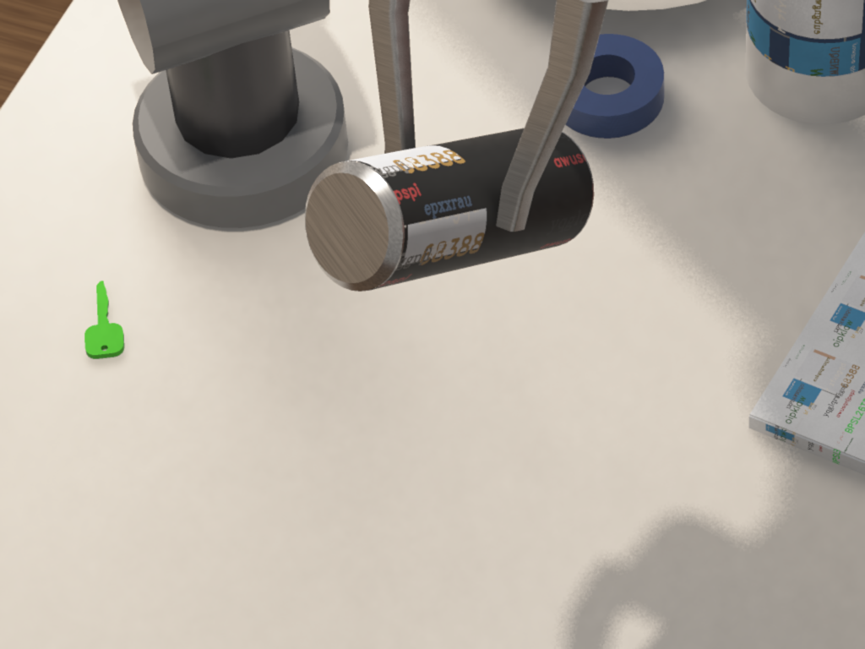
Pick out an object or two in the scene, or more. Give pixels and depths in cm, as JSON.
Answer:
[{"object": "key", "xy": [103, 330], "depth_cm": 173.3}]

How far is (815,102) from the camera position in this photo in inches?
70.41

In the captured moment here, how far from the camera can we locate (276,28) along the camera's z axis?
1690mm

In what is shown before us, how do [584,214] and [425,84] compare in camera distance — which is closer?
[584,214]

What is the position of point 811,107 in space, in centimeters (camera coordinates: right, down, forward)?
(21.7, -12.4, 179.2)

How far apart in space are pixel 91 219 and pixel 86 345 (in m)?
0.096

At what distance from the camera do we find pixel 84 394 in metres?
1.711

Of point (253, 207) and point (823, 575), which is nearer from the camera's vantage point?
point (823, 575)

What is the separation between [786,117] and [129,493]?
1.458 ft

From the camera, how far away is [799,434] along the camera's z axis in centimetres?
165.0

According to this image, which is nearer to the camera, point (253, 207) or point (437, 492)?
point (437, 492)

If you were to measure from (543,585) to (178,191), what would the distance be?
32.7cm

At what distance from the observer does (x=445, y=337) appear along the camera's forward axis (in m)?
1.720

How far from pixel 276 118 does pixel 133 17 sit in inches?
4.33

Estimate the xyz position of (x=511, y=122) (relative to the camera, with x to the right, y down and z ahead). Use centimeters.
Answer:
(4.6, -11.8, 181.8)

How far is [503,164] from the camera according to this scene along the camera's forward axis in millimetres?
1302

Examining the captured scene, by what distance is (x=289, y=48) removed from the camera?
1746 millimetres

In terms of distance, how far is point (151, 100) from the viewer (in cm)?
179.9
